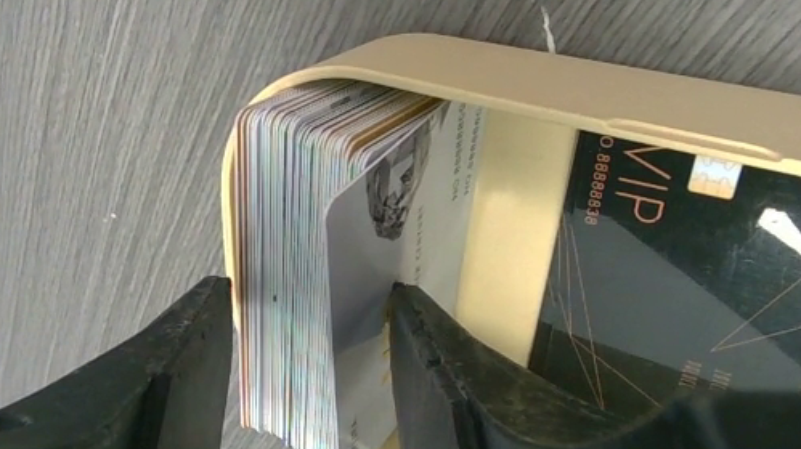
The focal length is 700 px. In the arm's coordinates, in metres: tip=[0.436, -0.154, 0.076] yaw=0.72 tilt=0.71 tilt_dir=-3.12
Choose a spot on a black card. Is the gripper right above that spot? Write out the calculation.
Black card: at (708, 247)
Going straight down, the gripper lands at: (307, 291)
Offset right in the image ≈ 0.070 m
Offset up in the image ≈ 0.007 m
Image right, in the arm's axes = (cos(yaw), sin(yaw)) = (cos(0.72), sin(0.72)) = (0.752, 0.659)
Image up, in the arm's axes = (-sin(yaw), cos(yaw)) = (-0.659, 0.752)
Move = offset right × image right + offset up × image up = 0.070 × (0.752, 0.659) + 0.007 × (-0.659, 0.752) = (0.048, 0.051) m
Goal = tip + move = (0.436, -0.154) + (0.048, 0.051) = (0.484, -0.103) m
Distance to move = √(0.048² + 0.051²) = 0.070 m
Lined up (within 0.02 m)? 0.070 ≥ 0.02, so no
